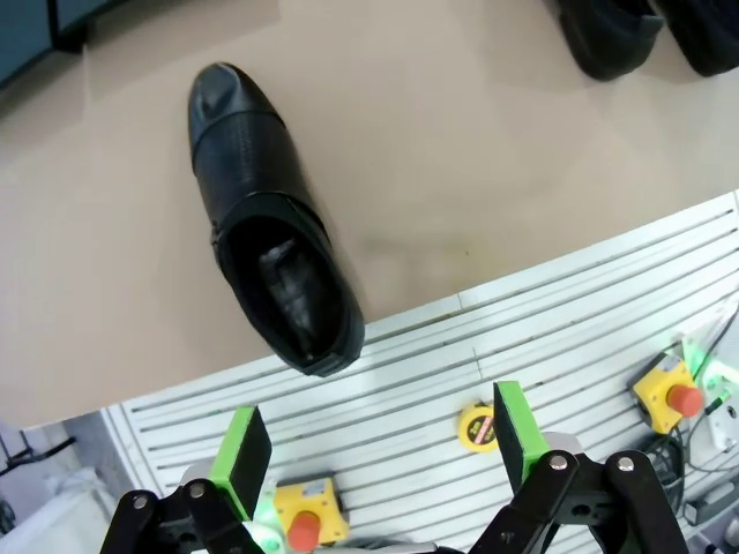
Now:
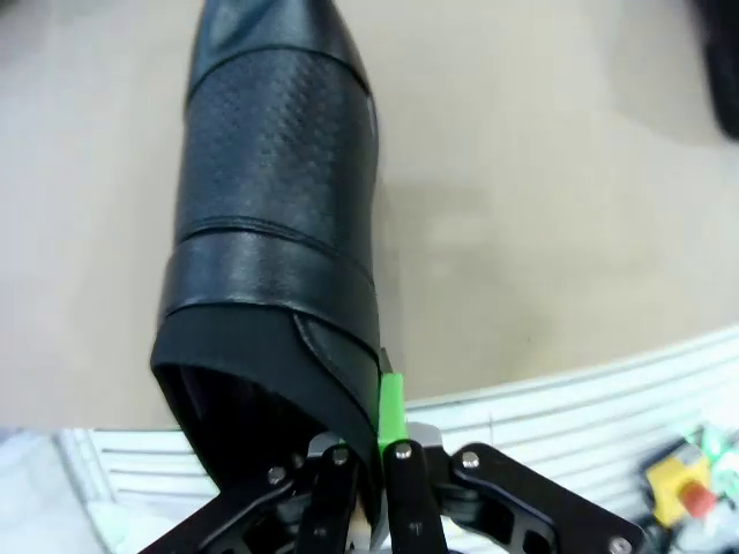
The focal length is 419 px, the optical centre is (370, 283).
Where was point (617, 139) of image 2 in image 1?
[499, 102]
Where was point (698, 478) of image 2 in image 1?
[680, 381]
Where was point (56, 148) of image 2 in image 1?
[107, 181]
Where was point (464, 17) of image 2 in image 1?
[376, 48]
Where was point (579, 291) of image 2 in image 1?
[494, 212]
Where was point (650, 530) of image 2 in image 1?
[658, 450]
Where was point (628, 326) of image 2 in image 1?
[543, 232]
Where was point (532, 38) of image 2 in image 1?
[425, 50]
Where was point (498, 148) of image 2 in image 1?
[413, 127]
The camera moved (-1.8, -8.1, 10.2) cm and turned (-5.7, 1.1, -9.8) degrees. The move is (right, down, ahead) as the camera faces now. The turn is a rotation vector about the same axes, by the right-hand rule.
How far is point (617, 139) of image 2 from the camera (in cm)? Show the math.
In image 1: (499, 102)
Lens distortion: too large to triangulate
Depth by eye ≈ 22.0 cm
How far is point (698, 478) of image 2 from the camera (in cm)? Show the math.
In image 1: (680, 381)
Lens distortion: too large to triangulate
Depth by eye ≈ 34.1 cm
